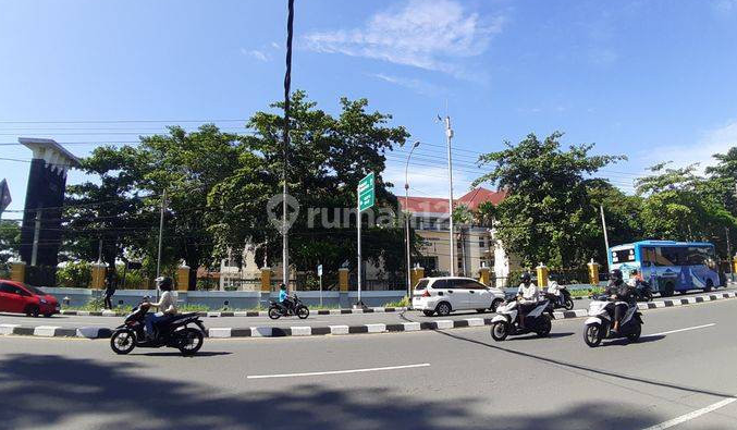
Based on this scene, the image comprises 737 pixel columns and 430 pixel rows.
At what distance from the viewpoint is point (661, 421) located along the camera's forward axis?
15.6 ft

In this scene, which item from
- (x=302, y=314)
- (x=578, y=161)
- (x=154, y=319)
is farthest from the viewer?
(x=578, y=161)

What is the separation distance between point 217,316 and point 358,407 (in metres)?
17.6

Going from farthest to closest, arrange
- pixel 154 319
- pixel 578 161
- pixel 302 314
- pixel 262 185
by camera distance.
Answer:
pixel 578 161, pixel 262 185, pixel 302 314, pixel 154 319

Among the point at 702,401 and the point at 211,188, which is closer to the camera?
the point at 702,401

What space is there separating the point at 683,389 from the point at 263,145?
29.1m

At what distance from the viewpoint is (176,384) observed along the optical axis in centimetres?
613

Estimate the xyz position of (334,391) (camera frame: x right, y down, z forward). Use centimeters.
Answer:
(-44, 228, 595)

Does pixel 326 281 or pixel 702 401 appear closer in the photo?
pixel 702 401

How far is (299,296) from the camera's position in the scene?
27254mm

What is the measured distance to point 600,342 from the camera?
31.6ft

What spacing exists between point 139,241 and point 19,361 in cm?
3323

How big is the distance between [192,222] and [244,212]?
8.67m

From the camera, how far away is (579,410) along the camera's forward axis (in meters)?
5.11

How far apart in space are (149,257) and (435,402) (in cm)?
3691

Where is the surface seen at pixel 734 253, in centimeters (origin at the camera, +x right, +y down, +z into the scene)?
(4490, 468, 5626)

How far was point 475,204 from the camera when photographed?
194 ft

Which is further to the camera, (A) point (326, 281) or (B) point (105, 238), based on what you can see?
(B) point (105, 238)

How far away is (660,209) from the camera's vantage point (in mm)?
40789

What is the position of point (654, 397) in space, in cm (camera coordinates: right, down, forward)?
(349, 223, 560)

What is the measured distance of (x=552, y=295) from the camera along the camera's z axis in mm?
16419

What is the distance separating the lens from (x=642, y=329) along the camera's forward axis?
1213 centimetres

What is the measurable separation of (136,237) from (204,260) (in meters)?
5.62
